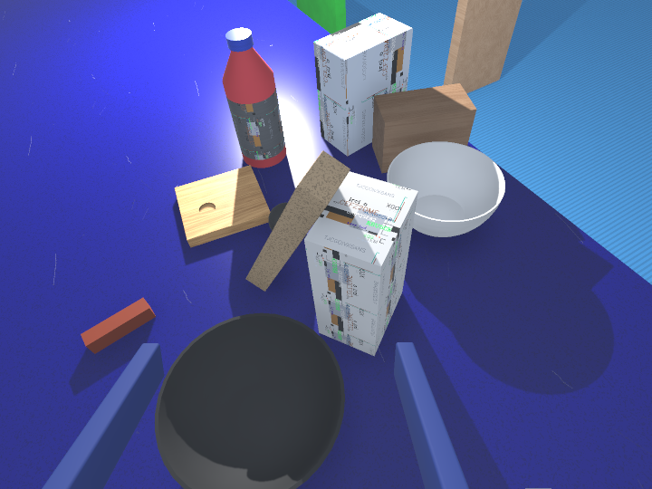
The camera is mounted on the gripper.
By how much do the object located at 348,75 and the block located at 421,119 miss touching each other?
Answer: 0.006 m
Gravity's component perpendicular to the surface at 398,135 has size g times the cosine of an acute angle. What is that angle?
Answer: 90 degrees
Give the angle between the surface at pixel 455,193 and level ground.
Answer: 48 degrees
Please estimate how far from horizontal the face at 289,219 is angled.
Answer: 90 degrees
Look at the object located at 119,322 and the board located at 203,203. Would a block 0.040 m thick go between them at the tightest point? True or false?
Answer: true
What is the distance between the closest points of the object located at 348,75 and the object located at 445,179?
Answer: 0.097 m
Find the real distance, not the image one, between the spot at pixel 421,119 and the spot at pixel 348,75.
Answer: 0.103 m
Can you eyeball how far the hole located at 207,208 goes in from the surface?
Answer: 0.003 m
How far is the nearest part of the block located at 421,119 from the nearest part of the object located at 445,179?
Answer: 0.029 m
